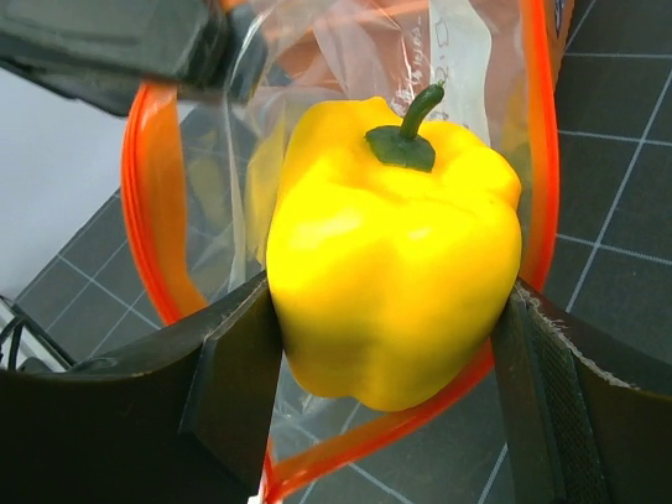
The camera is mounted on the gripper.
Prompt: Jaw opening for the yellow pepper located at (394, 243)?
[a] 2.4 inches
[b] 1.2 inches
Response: [a]

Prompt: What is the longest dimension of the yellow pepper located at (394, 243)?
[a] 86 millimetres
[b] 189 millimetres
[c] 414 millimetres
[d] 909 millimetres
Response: [a]

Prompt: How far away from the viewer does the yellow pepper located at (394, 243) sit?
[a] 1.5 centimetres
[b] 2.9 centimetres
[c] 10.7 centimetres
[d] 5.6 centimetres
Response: [c]

